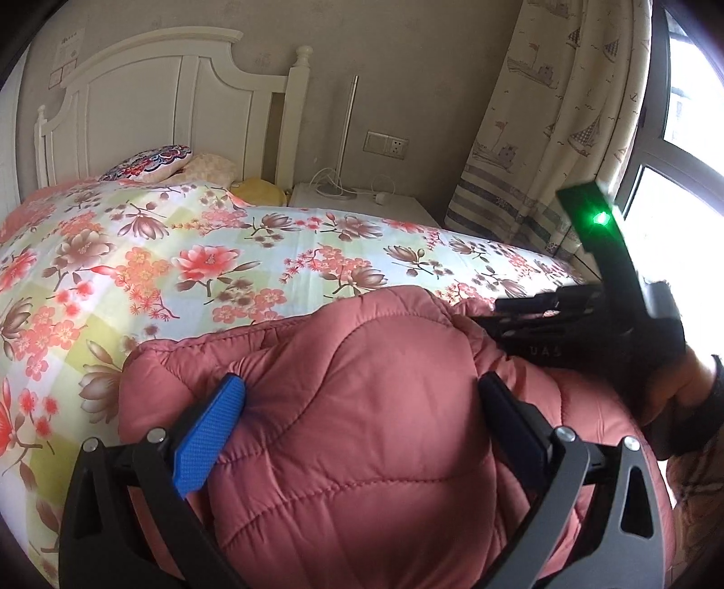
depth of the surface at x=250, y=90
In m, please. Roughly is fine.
0.75 meters
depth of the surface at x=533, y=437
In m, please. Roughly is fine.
0.07 meters
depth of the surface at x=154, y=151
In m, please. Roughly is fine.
0.68 meters
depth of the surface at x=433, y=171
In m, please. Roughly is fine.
1.09 meters
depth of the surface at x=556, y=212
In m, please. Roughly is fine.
0.58 meters
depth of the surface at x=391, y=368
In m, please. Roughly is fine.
0.10 meters
